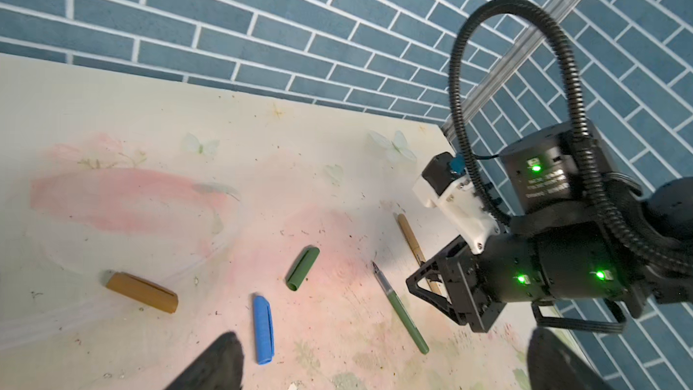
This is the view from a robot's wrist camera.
**Question:** Should someone push the blue cap at (x=260, y=304) leftward, as the camera sees it, to bring it within the gripper's reach?
**Answer:** no

**Question:** From the camera's view, to which side is the blue cap at (x=260, y=304) displaced from the gripper, right or left?
**Answer:** left

